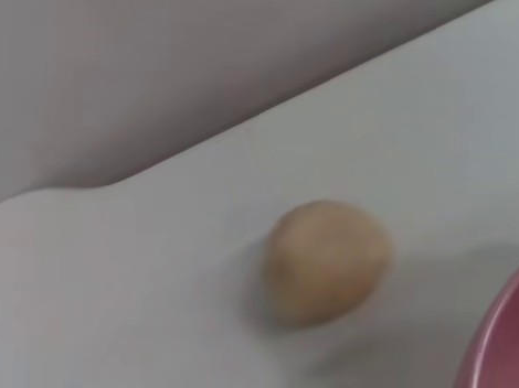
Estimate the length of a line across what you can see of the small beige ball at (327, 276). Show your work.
True size ≈ 5.4 cm
Edges: (317, 202), (333, 320)
Size in pixels = √((333 − 317)² + (320 − 202)²) = 119 px
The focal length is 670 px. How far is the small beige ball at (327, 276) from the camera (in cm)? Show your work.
Depth = focal length × true size / size in pixels = 670 × 5.4 / 119 = 30.4 cm
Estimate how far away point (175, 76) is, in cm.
38.1
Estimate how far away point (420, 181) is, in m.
0.357
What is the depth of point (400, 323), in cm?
31.4
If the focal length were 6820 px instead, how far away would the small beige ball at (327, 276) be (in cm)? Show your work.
Depth = focal length × true size / size in pixels = 6820 × 5.4 / 119 = 309.5 cm
